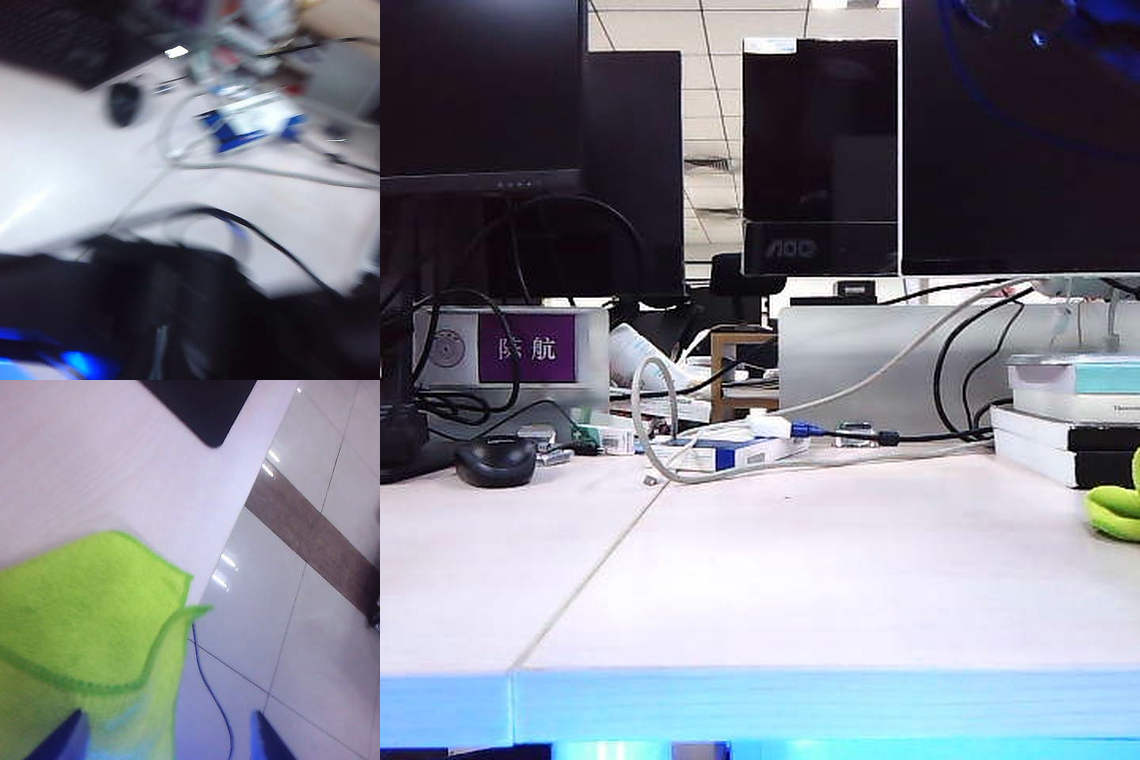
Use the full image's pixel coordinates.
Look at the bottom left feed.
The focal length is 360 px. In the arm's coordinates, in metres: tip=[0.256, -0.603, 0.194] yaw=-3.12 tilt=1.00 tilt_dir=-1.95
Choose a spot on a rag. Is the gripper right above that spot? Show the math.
Rag: at (54, 641)
Where the gripper would land: (57, 711)
Offset right in the picture: about -0.008 m
Offset up in the picture: about 0.038 m
Picture right, in the arm's axes = (cos(yaw), sin(yaw)) = (cos(-3.12), sin(-3.12)) = (-1.000, -0.022)
Picture up, in the arm's axes = (-sin(yaw), cos(yaw)) = (0.022, -1.000)
Move = offset right * picture right + offset up * picture up = -0.008 * (-1.000, -0.022) + 0.038 * (0.022, -1.000) = (0.009, -0.038) m
Target = tip + move = (0.256, -0.603) + (0.009, -0.038) = (0.265, -0.641) m
Distance to move = sqrt(0.009^2 + (-0.038)^2) = 0.039 m
Lined up (within 0.02 m)? 0.039 >= 0.02, so no
